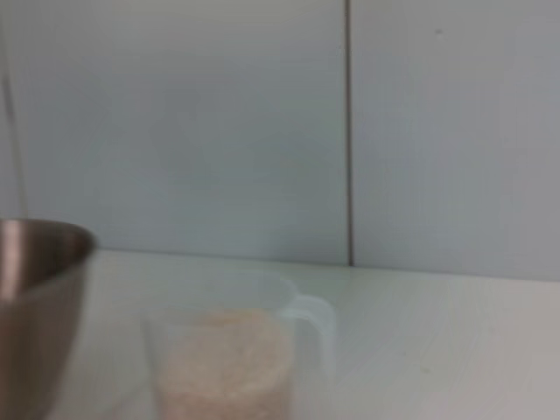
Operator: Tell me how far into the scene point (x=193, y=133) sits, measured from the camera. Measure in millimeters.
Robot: about 544 millimeters
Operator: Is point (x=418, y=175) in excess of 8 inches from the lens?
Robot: yes
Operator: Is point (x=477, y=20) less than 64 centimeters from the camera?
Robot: yes
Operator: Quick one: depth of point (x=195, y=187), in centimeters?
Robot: about 56.1 centimeters
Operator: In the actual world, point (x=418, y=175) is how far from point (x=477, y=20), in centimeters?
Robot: about 13.6 centimeters
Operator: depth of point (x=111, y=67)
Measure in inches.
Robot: about 21.9 inches
